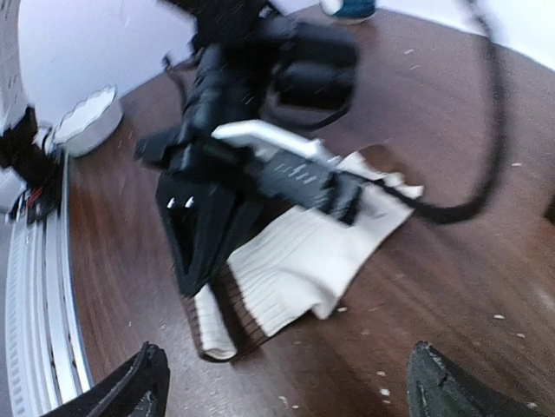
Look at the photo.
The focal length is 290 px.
The spot at (428, 61) is at a depth of 0.35 m.
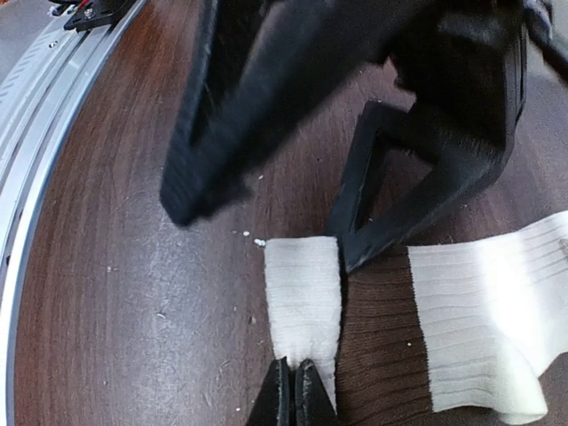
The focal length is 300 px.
The spot at (444, 205) is at a depth of 0.10 m.
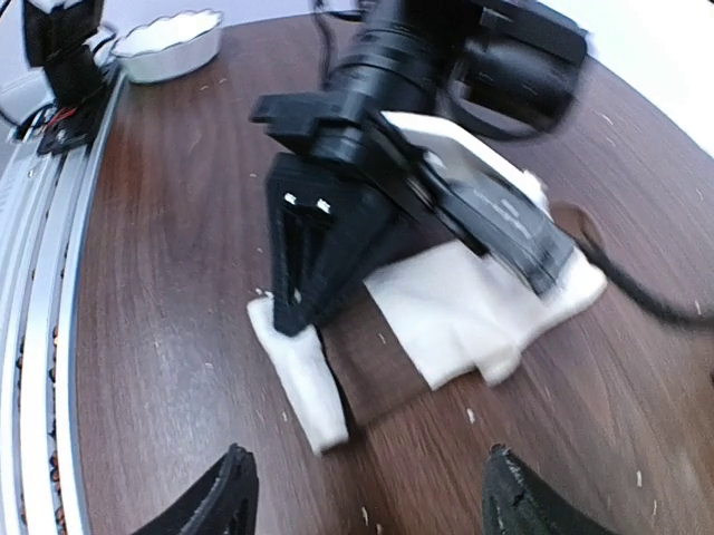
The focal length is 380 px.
The spot at (653, 303) is at a depth of 0.21 m.
